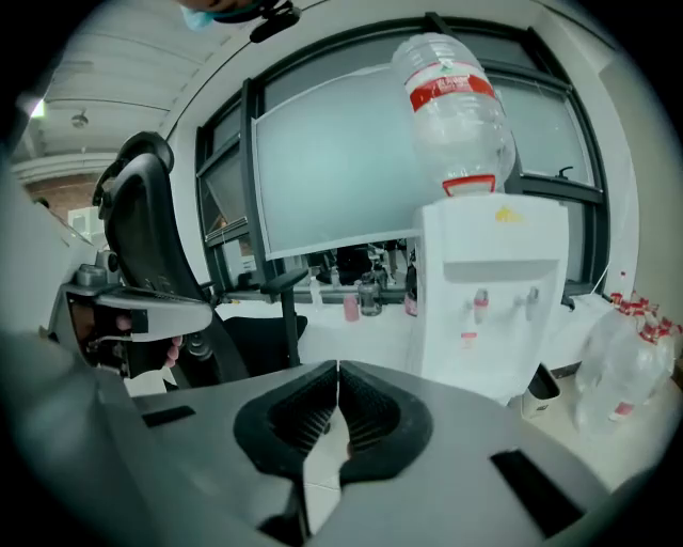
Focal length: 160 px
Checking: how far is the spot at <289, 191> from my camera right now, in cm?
Roughly 102.3 cm.
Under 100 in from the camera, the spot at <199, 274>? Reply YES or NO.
YES
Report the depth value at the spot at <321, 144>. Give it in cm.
About 85.5 cm.
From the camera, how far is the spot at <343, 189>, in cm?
Looks like 90.5 cm.
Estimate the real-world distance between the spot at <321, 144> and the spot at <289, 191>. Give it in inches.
Around 15.0 in, point to point.
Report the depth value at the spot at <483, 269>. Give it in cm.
Its depth is about 23.4 cm.
